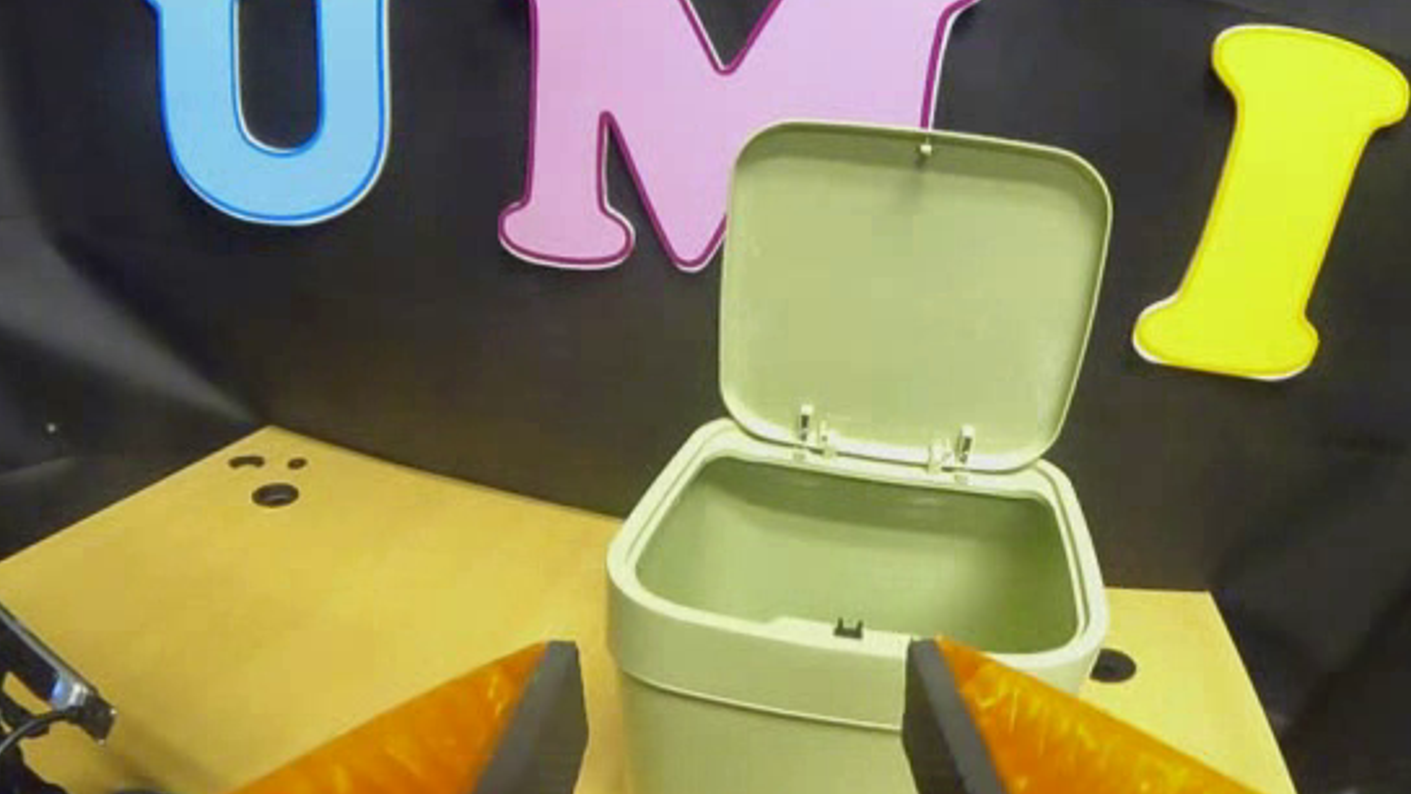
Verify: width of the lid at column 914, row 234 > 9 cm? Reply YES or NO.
YES
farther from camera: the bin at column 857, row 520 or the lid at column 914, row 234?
The bin is further away.
